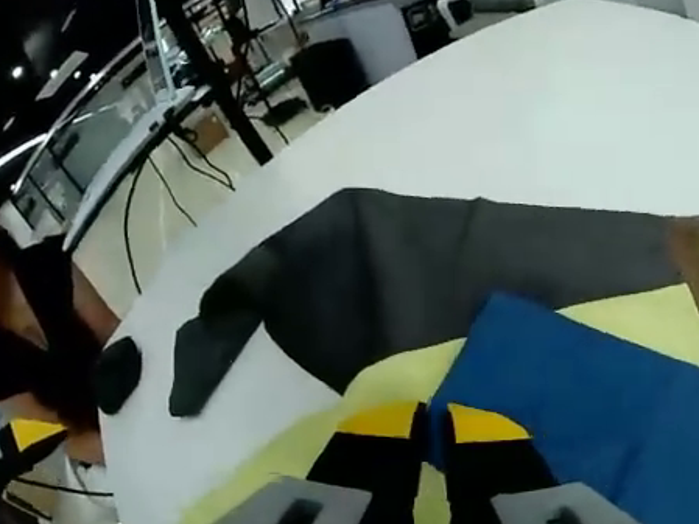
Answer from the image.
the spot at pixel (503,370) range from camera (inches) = 5.0
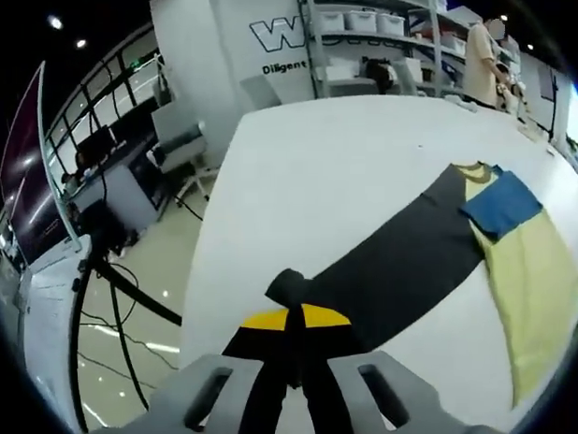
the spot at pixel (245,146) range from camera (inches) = 20.6
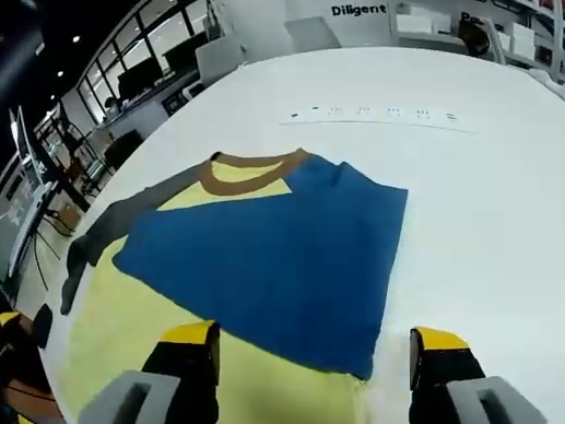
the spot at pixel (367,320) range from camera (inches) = 4.7
